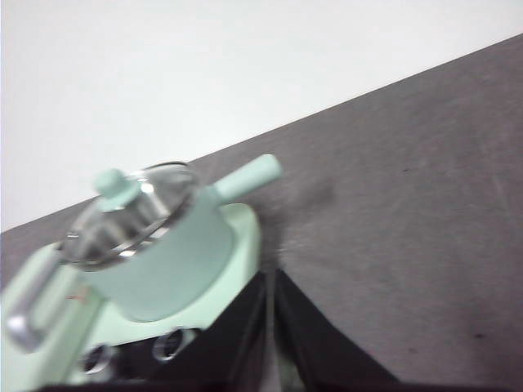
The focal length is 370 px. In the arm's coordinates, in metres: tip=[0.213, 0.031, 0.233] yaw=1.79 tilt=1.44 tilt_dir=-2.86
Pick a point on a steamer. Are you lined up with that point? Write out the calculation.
Steamer: at (163, 260)
Where the gripper would land, going straight down: below the picture
Offset right in the picture ~ -0.146 m
Offset up in the picture ~ 0.173 m
Picture right, in the arm's axes = (cos(yaw), sin(yaw)) = (cos(1.79), sin(1.79)) = (-0.217, 0.976)
Picture up, in the arm's axes = (-sin(yaw), cos(yaw)) = (-0.976, -0.217)
Move = offset right * picture right + offset up * picture up = -0.146 * (-0.217, 0.976) + 0.173 * (-0.976, -0.217) = (-0.137, -0.180) m
Target = tip + move = (0.213, 0.031) + (-0.137, -0.180) = (0.076, -0.149) m
Distance to move = sqrt((-0.137)**2 + (-0.180)**2) = 0.226 m
Lined up (within 0.02 m)? 0.226 >= 0.02, so no
